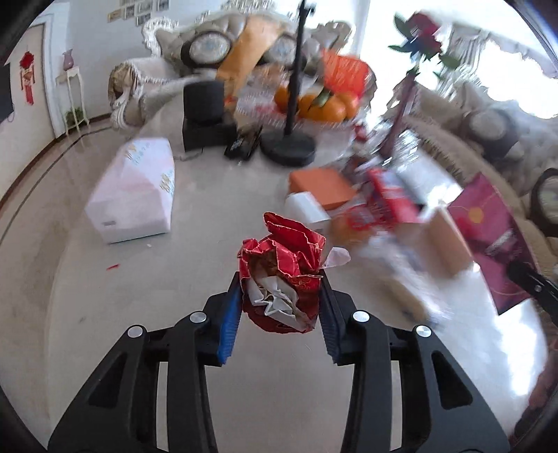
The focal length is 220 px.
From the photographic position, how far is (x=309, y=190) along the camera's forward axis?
0.24 metres

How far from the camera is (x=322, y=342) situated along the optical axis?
0.15m

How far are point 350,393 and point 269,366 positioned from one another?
69 mm

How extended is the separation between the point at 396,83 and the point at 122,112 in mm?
1748

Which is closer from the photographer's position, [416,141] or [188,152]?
[188,152]

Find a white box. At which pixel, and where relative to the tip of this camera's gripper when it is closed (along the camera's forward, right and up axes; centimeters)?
(134, 191), offset (4.3, -14.1, 6.9)

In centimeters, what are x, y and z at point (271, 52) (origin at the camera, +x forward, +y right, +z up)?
(111.8, -5.0, 120.1)

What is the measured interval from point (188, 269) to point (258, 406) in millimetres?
136

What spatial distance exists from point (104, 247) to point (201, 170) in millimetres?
180

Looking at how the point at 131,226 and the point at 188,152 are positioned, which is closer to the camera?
the point at 131,226

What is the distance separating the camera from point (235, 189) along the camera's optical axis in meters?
0.28

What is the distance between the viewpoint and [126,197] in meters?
0.17

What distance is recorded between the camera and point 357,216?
203mm

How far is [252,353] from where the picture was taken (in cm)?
14.3

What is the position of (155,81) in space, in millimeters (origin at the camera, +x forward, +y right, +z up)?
(946, -772, 913)

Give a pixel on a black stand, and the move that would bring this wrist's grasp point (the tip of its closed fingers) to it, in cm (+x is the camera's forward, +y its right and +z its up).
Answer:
[289,146], offset (21.1, 1.9, 16.8)

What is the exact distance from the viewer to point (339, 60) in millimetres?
433

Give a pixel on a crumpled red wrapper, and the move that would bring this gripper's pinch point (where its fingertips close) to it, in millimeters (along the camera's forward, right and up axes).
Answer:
[284,275], offset (-33, 3, 12)

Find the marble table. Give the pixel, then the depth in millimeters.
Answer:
(140, 296), 160 millimeters

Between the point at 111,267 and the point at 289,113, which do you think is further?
the point at 289,113

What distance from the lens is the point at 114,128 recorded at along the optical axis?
3.066 ft
